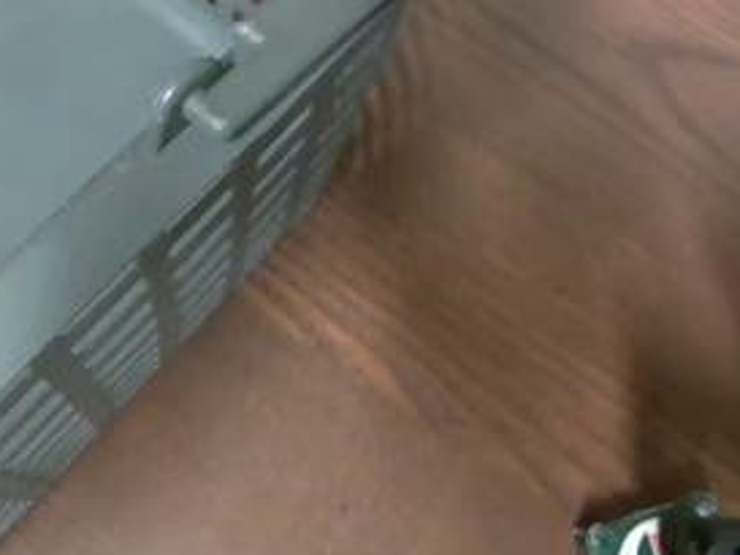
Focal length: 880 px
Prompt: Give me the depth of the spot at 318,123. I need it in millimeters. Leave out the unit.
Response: 289

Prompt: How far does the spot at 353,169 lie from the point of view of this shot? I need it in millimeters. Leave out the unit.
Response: 463

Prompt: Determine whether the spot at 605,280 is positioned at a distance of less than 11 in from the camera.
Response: no

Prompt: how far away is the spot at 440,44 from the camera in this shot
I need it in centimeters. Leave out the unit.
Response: 49.5

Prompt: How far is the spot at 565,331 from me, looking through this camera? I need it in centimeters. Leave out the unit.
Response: 44.8

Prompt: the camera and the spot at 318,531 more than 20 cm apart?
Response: yes

